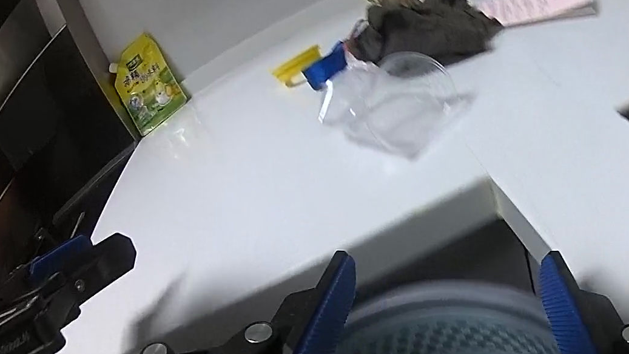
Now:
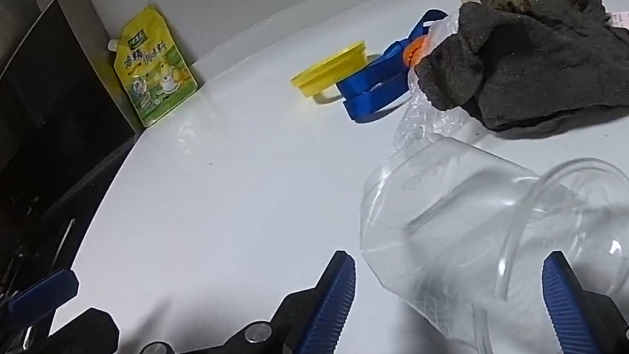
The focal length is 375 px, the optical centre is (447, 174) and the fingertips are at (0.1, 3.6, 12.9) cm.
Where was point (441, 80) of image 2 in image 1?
[361, 48]
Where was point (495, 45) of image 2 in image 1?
[386, 25]
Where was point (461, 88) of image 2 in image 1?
[372, 52]
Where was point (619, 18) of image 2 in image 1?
[481, 6]
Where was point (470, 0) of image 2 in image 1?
[373, 4]
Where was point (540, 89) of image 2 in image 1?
[413, 46]
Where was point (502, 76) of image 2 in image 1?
[393, 42]
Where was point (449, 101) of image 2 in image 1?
[366, 58]
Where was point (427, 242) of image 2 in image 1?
[366, 126]
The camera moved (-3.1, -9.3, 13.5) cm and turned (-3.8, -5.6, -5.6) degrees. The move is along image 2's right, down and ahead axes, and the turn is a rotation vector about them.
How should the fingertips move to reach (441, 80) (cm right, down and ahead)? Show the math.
Same point in image 1: (361, 48)
Lens distortion: too large to triangulate
Estimated depth ≈ 17.8 cm
Right of the camera = (x - centre x) × depth / focal length = (441 - 447) × 17.8 / 375 = -0.3 cm
Down from the camera = (y - centre y) × depth / focal length = (80 - 174) × 17.8 / 375 = -4.5 cm
Offset = (right, down, depth) - fingertips = (-0.3, -4.5, 17.8) - (0.1, 3.6, 12.9) = (-0.4, -8.1, 4.9) cm
Is that point where the fingertips would close? no
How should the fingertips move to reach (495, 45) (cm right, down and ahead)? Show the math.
Same point in image 1: (386, 25)
Lens distortion: too large to triangulate
Estimated depth ≈ 16.1 cm
Right of the camera ≈ 2.2 cm
Down from the camera ≈ -5.8 cm
Offset = (right, down, depth) - fingertips = (2.2, -5.8, 16.1) - (0.1, 3.6, 12.9) = (2.1, -9.4, 3.2) cm
Is that point where the fingertips would close? no
